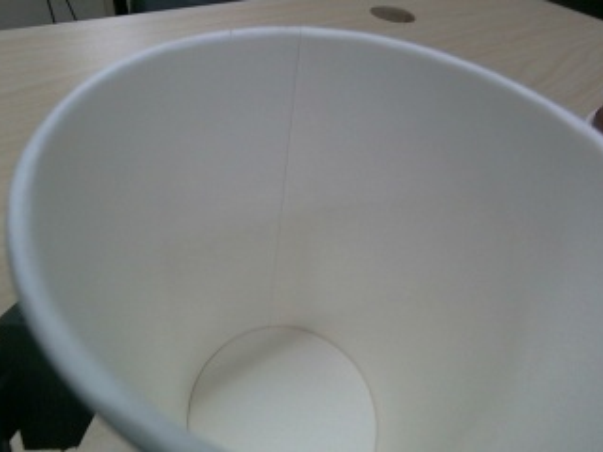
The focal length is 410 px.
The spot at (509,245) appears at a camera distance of 8.8 centimeters.
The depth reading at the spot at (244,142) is 9.9 centimeters.
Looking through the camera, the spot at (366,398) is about 14.2 centimeters away.
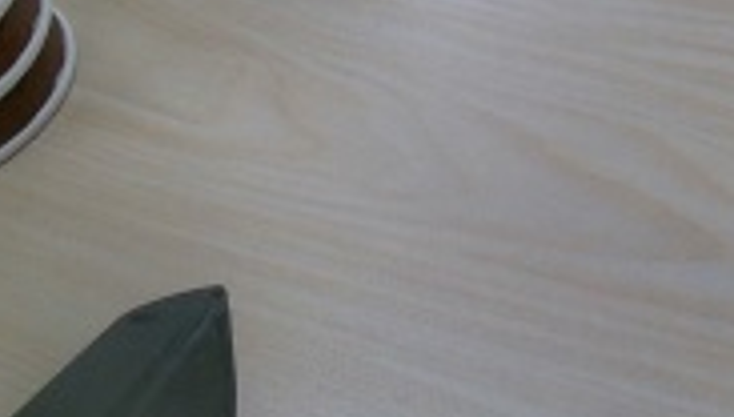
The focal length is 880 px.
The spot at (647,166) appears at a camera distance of 19.1 centimeters.
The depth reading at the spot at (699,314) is 16.4 centimeters.
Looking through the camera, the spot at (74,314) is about 19.2 centimeters away.
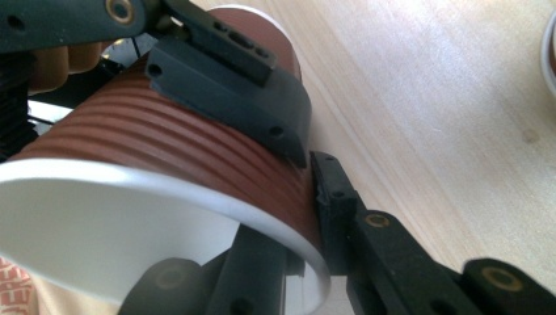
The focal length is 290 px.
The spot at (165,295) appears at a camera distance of 5.1 centimeters.
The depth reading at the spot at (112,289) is 12.4 centimeters.
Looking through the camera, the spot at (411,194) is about 14.8 centimeters away.
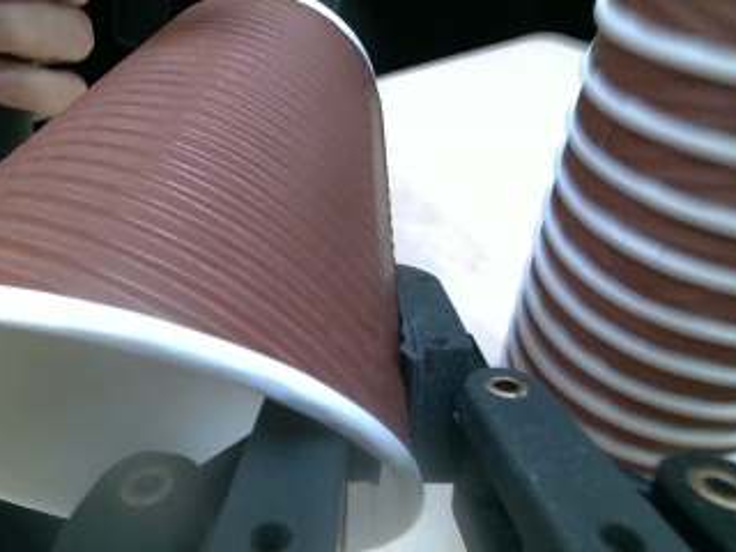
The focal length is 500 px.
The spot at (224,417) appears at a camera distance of 14.9 centimeters.
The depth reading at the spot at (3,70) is 14.2 centimeters.
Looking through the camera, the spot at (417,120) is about 46.2 centimeters away.
